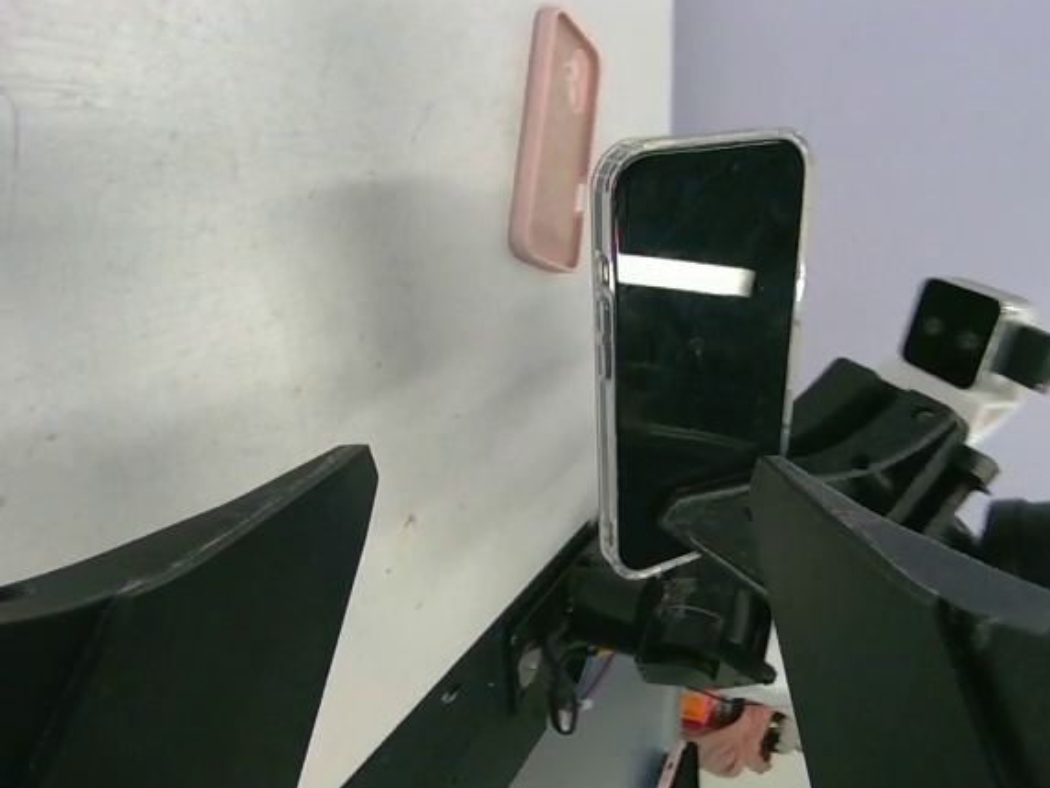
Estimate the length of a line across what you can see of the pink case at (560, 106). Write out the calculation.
Actual span: about 15.7 cm
Edge pixels: (541, 266), (572, 18)
Span in pixels = sqrt((572 - 541)^2 + (266 - 18)^2) = 250 px
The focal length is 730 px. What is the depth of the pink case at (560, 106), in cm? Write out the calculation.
Depth = focal length * actual span / span in pixels = 730 * 15.7 / 250 = 45.8 cm
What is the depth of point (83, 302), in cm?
20.5
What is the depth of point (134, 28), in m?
0.210
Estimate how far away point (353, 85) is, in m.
0.293
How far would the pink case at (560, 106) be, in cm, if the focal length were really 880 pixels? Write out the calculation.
Depth = focal length * actual span / span in pixels = 880 * 15.7 / 250 = 55.3 cm
